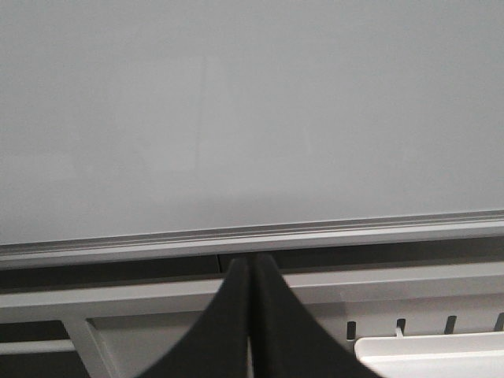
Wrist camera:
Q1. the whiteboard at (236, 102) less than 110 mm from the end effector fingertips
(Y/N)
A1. N

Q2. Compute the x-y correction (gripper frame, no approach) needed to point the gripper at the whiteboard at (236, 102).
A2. left by 10 mm, up by 34 mm

